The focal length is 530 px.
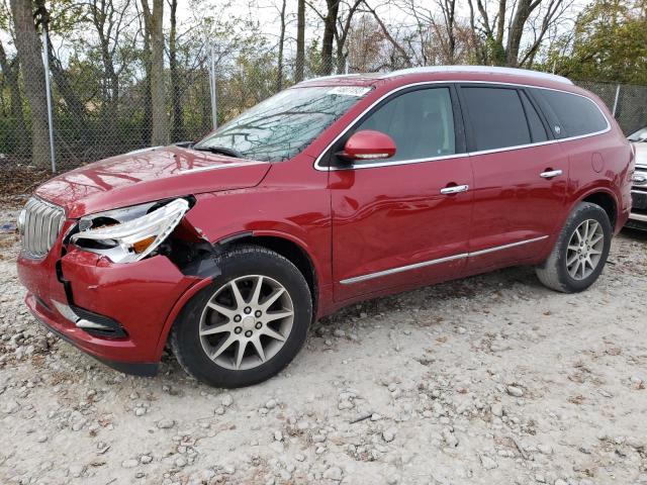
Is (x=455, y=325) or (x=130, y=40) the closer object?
(x=455, y=325)

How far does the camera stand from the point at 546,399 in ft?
9.68

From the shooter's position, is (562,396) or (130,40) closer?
(562,396)

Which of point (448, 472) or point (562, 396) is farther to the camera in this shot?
point (562, 396)

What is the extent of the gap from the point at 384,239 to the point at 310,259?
0.53 metres

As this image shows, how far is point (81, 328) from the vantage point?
2.68 metres

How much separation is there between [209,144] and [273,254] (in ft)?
4.13

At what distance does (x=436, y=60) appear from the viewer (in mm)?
18719

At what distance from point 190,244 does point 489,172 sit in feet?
7.13

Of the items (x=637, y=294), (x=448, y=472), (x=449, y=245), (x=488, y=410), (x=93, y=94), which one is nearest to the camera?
(x=448, y=472)

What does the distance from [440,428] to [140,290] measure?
1.64 metres

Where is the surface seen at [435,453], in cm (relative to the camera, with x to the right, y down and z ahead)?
(53, 100, 250)

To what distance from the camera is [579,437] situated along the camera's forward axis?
264 cm

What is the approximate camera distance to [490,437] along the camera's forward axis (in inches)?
103

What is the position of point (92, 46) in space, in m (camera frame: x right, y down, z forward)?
(-4.25, -3.60, 9.73)

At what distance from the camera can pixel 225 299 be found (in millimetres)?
2875

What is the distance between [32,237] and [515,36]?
16018 mm

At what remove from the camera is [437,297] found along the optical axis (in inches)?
172

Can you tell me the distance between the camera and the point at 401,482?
231cm

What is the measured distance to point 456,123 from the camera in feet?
12.1

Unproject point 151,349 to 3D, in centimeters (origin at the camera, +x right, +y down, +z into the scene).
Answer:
(-87, 54, 266)

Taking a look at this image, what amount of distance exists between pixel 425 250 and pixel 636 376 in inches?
58.4

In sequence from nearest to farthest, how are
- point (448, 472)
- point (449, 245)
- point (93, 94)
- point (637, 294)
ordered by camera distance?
point (448, 472) → point (449, 245) → point (637, 294) → point (93, 94)
